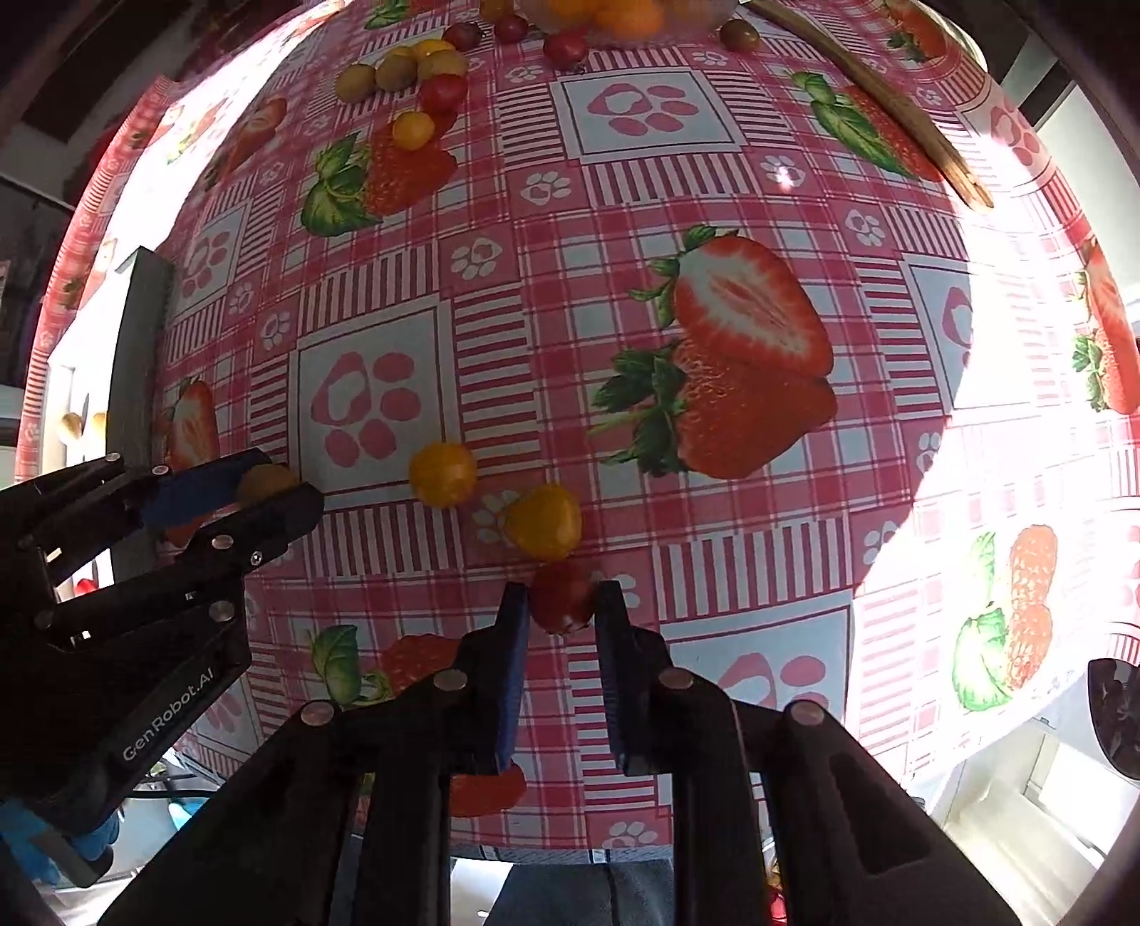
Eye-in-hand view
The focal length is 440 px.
If the yellow tomato @ (x=413, y=129) and the red fruit @ (x=738, y=300) traded places, would the yellow tomato @ (x=413, y=129) then be on the left or right of the red fruit @ (x=738, y=300) in the photo?
A) left B) right
B
In a Cartesian frame with y pointing up over the image, would subtracting the y of the yellow tomato @ (x=413, y=129) from the y of the red tomato @ (x=560, y=586) give a positive or negative number?
A) positive B) negative
B
In a horizontally flipped copy of this photo, which side would the red tomato @ (x=560, y=586) be on compared with the red fruit @ (x=738, y=300), left or right?
A) right B) left
A
